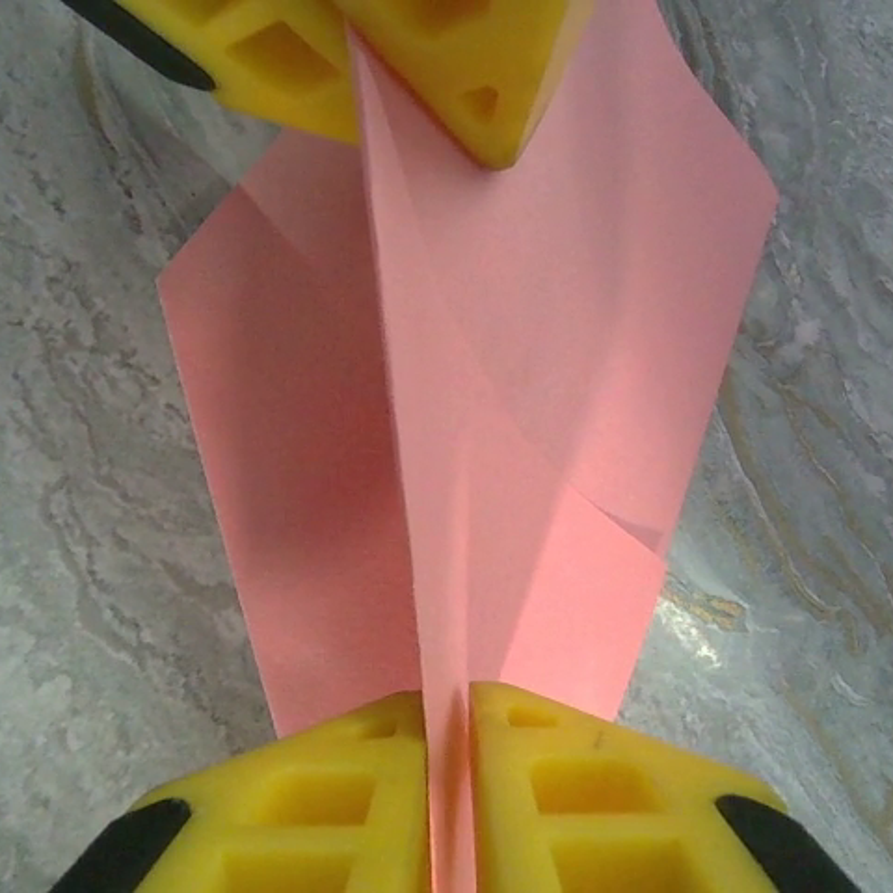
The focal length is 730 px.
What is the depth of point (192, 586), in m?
0.104
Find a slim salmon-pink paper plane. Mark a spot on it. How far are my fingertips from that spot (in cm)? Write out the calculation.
Where the fingertips would meet: at (455, 722), depth ≈ 9.3 cm
Slim salmon-pink paper plane: at (512, 352), depth ≈ 11.8 cm
Forward = object depth − fingertip depth = 11.8 − 9.3 = 2.5 cm
Right of the fingertips ≈ 1.0 cm
Down from the fingertips ≈ -5.1 cm
Total distance = √(forward² + right² + down²) = √(2.5² + 1.0² + (-5.1)²) = 5.8 cm
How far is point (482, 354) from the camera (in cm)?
11.5
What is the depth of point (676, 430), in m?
0.139
